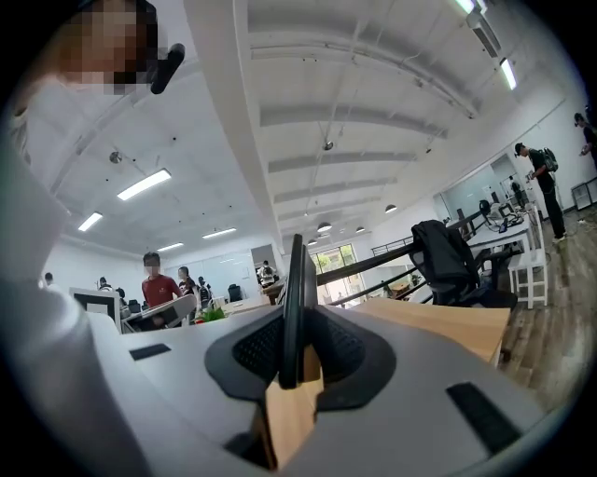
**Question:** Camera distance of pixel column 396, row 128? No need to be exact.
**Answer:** 2.6 m

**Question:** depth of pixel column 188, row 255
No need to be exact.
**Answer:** 5.3 m

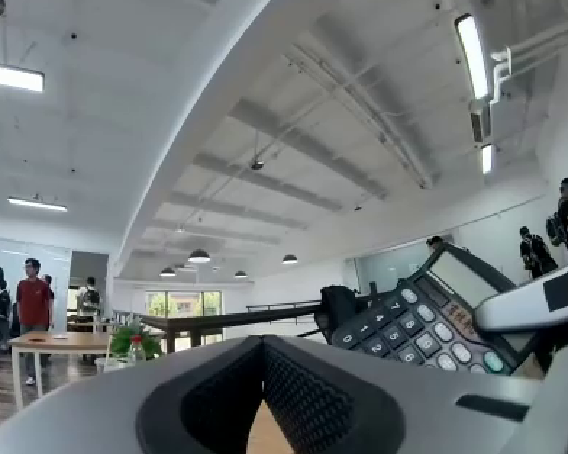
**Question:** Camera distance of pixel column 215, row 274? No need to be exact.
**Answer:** 7.6 m

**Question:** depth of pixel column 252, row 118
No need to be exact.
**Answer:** 3.1 m

